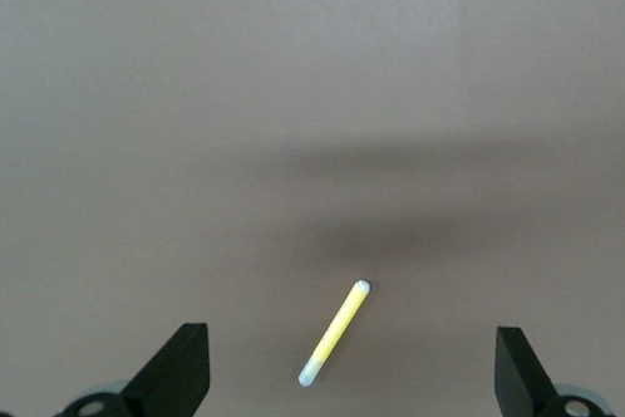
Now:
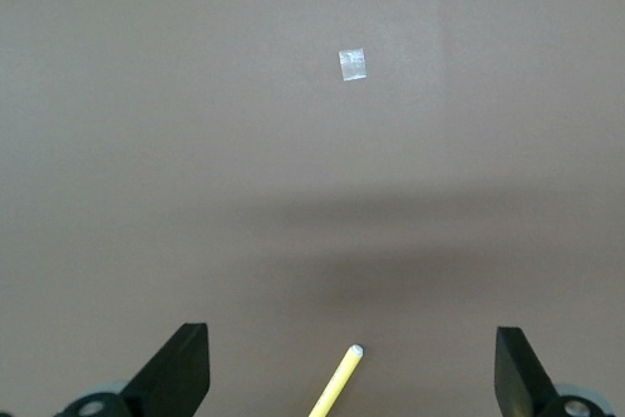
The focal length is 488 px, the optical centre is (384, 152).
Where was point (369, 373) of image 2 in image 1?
[376, 309]
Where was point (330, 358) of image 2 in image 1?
[336, 294]
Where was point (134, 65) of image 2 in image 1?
out of view
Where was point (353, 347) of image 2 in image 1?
[359, 282]
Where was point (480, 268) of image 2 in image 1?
[495, 201]
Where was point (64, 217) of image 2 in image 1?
[51, 146]
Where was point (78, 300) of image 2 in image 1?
[72, 233]
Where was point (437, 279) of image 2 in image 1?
[449, 212]
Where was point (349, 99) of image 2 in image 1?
[353, 15]
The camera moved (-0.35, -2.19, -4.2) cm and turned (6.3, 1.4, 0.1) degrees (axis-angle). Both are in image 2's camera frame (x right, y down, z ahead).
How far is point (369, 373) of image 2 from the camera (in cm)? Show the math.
In image 1: (376, 309)
Lens distortion: small
Corrected for the turn = (376, 309) rotated by (-6.3, -1.4, -0.1) degrees = (364, 371)
Shift in x = 364 - 369 = -5 px, too small to triangulate
Estimated depth ≈ 52.5 cm
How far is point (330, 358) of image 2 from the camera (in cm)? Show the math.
In image 1: (336, 294)
Lens distortion: small
Corrected for the turn = (336, 294) rotated by (-6.3, -1.4, -0.1) degrees = (322, 355)
Shift in x = 322 - 330 = -8 px, too small to triangulate
Estimated depth ≈ 52.4 cm
